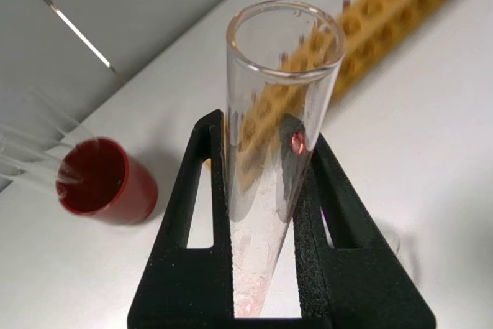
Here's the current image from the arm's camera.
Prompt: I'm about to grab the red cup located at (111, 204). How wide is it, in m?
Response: 0.106 m

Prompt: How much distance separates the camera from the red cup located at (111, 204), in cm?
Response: 38.3 cm

